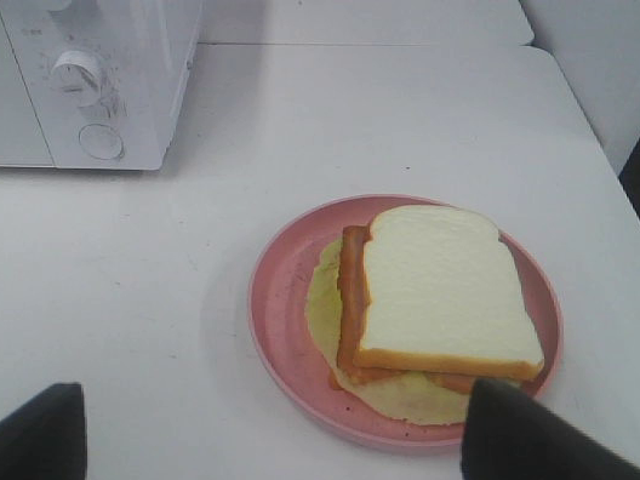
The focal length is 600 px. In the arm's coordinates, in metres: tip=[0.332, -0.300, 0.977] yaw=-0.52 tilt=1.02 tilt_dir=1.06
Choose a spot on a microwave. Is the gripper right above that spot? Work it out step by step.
Microwave: pixel (52, 84)
Spot straight below the gripper: below the image
Error right in the image ≈ -0.157 m
Error up in the image ≈ 0.331 m
Image right, in the arm's axes = (cos(yaw), sin(yaw)) = (cos(-0.52), sin(-0.52)) = (0.868, -0.497)
Image up, in the arm's axes = (-sin(yaw), cos(yaw)) = (0.497, 0.868)
Move = error right × image right + error up × image up = -0.157 × (0.868, -0.497) + 0.331 × (0.497, 0.868) = (0.028, 0.365) m
New position = tip + move = (0.332, -0.300) + (0.028, 0.365) = (0.360, 0.065) m
Distance to move = √(0.028² + 0.365²) = 0.366 m
Lined up (within 0.02 m)? 0.366 ≥ 0.02, so no
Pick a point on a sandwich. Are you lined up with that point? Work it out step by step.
Sandwich: pixel (416, 309)
Spot straight below the gripper: below the image
Error right in the image ≈ 0.090 m
Error up in the image ≈ 0.159 m
Image right, in the arm's axes = (cos(yaw), sin(yaw)) = (cos(-0.52), sin(-0.52)) = (0.868, -0.497)
Image up, in the arm's axes = (-sin(yaw), cos(yaw)) = (0.497, 0.868)
Move = error right × image right + error up × image up = 0.090 × (0.868, -0.497) + 0.159 × (0.497, 0.868) = (0.157, 0.093) m
New position = tip + move = (0.332, -0.300) + (0.157, 0.093) = (0.489, -0.207) m
Distance to move = √(0.157² + 0.093²) = 0.182 m
Lined up (within 0.02 m)? 0.182 ≥ 0.02, so no
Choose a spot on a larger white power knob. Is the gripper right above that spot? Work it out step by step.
Larger white power knob: pixel (76, 72)
Spot straight below the gripper: below the image
Error right in the image ≈ -0.137 m
Error up in the image ≈ 0.330 m
Image right, in the arm's axes = (cos(yaw), sin(yaw)) = (cos(-0.52), sin(-0.52)) = (0.868, -0.497)
Image up, in the arm's axes = (-sin(yaw), cos(yaw)) = (0.497, 0.868)
Move = error right × image right + error up × image up = -0.137 × (0.868, -0.497) + 0.330 × (0.497, 0.868) = (0.045, 0.355) m
New position = tip + move = (0.332, -0.300) + (0.045, 0.355) = (0.377, 0.055) m
Distance to move = √(0.045² + 0.355²) = 0.358 m
Lined up (within 0.02 m)? 0.358 ≥ 0.02, so no
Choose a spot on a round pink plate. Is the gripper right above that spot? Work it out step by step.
Round pink plate: pixel (292, 360)
Spot straight below the gripper: below the image
Error right in the image ≈ 0.015 m
Error up in the image ≈ 0.150 m
Image right, in the arm's axes = (cos(yaw), sin(yaw)) = (cos(-0.52), sin(-0.52)) = (0.868, -0.497)
Image up, in the arm's axes = (-sin(yaw), cos(yaw)) = (0.497, 0.868)
Move = error right × image right + error up × image up = 0.015 × (0.868, -0.497) + 0.150 × (0.497, 0.868) = (0.088, 0.123) m
New position = tip + move = (0.332, -0.300) + (0.088, 0.123) = (0.420, -0.177) m
Distance to move = √(0.088² + 0.123²) = 0.151 m
Lined up (within 0.02 m)? 0.151 ≥ 0.02, so no
